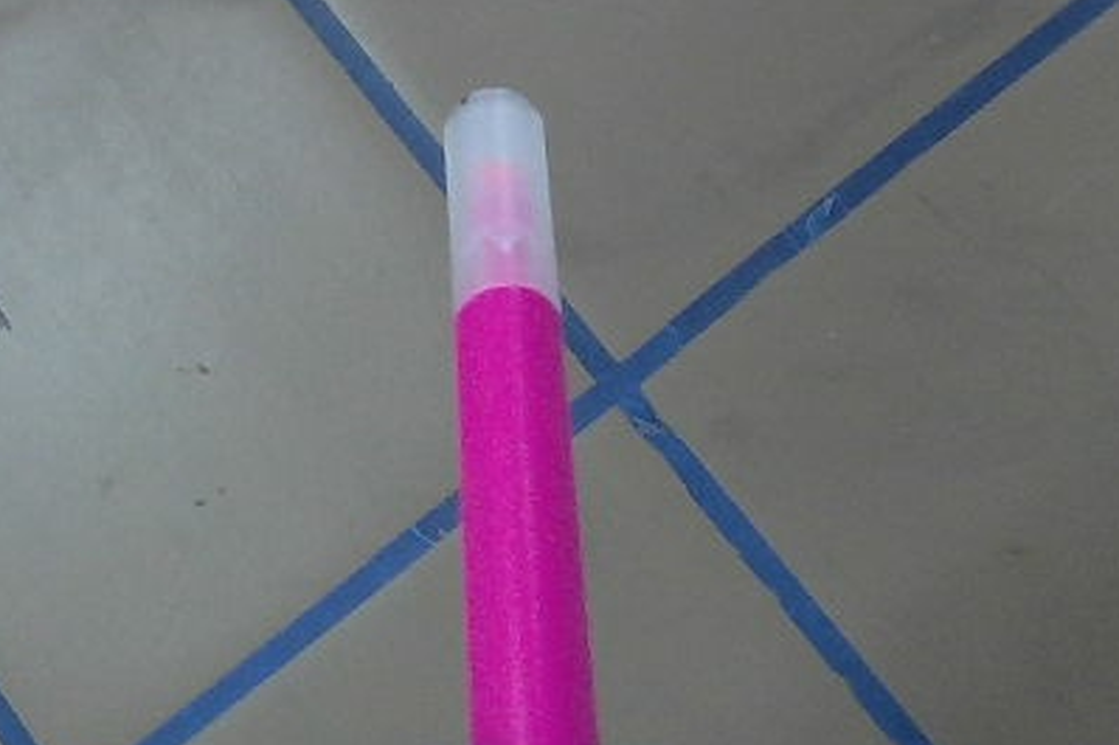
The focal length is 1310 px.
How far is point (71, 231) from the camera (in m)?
0.473
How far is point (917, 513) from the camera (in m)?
0.436
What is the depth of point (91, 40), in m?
0.479
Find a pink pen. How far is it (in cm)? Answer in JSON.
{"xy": [535, 743], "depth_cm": 15.2}
